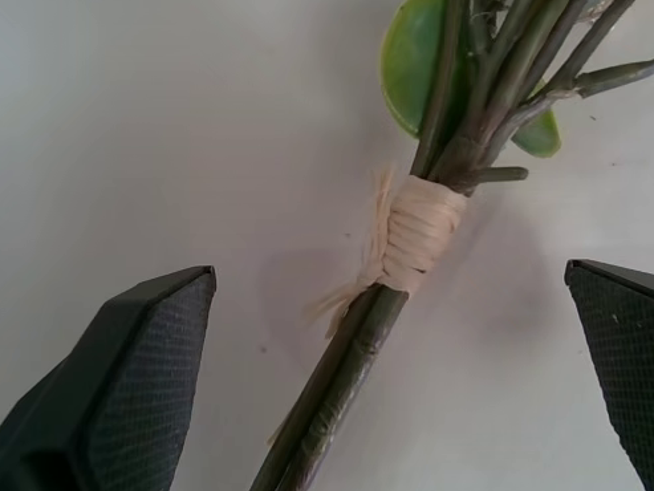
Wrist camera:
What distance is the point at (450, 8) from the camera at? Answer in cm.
The camera depth at the point at (450, 8) is 9.6 centimeters.
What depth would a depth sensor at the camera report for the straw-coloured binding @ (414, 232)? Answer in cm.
The straw-coloured binding @ (414, 232) appears at a camera distance of 9.9 centimeters.
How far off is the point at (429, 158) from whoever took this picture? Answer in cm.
Along the camera's viewing axis, the point at (429, 158) is 9.7 centimeters out.
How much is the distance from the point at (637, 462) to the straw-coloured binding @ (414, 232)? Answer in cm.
The vector from the point at (637, 462) to the straw-coloured binding @ (414, 232) has a length of 5.2 centimeters.
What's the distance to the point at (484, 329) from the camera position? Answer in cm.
Relative to the camera, the point at (484, 329) sits at a depth of 11.2 centimeters.
